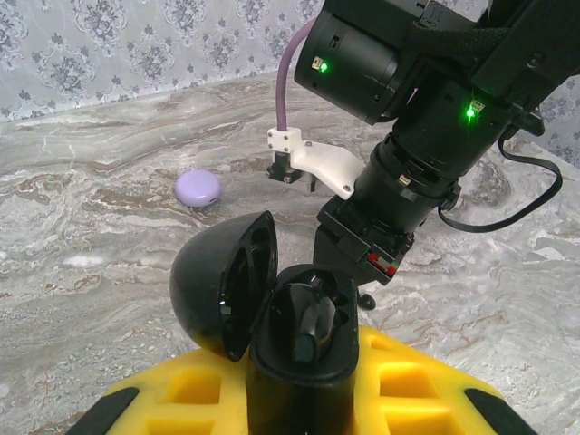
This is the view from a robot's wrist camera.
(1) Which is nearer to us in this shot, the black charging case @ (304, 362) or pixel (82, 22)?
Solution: The black charging case @ (304, 362)
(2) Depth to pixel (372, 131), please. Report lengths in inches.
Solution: Around 21.6 in
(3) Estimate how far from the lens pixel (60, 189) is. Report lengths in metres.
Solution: Around 0.381 m
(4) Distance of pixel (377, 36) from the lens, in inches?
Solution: Around 7.6 in
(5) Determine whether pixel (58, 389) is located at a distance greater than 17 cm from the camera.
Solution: Yes
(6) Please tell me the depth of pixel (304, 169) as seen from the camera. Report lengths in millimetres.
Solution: Around 270 mm
